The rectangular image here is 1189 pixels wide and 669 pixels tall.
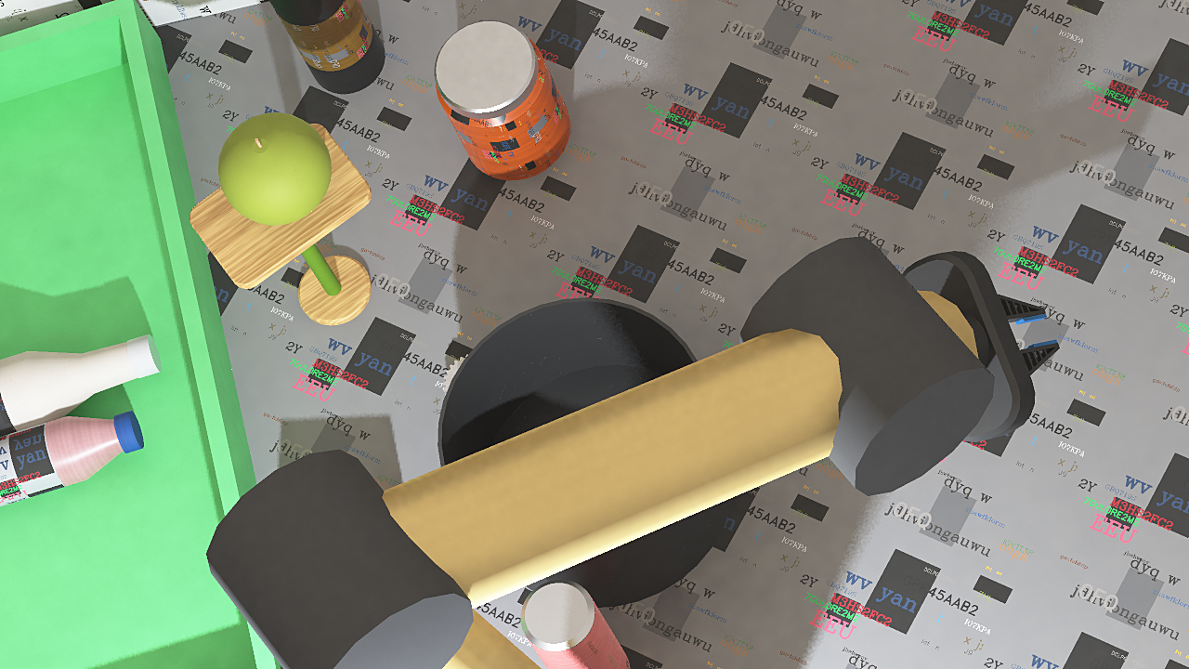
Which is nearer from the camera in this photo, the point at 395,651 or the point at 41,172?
the point at 395,651

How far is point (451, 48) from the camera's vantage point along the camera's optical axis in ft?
10.11

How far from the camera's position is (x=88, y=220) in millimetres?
3219

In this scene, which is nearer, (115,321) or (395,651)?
(395,651)

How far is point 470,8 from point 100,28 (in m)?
0.29

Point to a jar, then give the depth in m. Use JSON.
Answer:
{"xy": [502, 100], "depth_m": 3.054}

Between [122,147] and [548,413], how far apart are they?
0.43 m

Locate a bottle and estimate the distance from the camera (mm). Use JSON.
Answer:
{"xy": [62, 453], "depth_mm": 3088}

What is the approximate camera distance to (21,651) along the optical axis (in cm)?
308.3

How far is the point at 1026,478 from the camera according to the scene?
2975mm

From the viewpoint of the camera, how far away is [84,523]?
10.218ft

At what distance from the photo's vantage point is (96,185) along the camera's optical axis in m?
3.23

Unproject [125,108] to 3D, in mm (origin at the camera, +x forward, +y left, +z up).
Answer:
(3253, 370, 179)

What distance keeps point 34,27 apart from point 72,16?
3.1 cm

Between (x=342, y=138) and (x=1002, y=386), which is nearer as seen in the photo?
(x=1002, y=386)

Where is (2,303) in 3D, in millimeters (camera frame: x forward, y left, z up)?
(3206, 461, 24)

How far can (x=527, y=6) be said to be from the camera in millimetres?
3218

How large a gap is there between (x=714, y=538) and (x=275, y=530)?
77.0cm

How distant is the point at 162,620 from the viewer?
306.9cm
